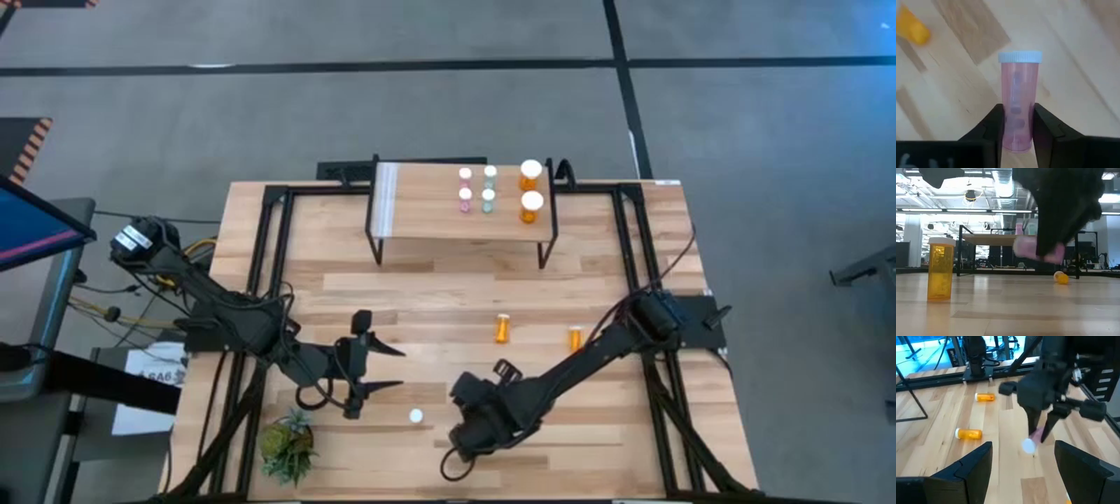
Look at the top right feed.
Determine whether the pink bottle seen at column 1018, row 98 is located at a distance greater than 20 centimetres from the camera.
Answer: no
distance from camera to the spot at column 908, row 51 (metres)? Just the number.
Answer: 0.145
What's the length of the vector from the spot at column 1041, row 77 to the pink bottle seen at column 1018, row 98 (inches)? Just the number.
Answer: 2.9
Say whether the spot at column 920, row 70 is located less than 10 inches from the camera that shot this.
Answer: yes
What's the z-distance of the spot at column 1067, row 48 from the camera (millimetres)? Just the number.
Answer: 160
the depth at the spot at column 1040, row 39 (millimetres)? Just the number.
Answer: 158
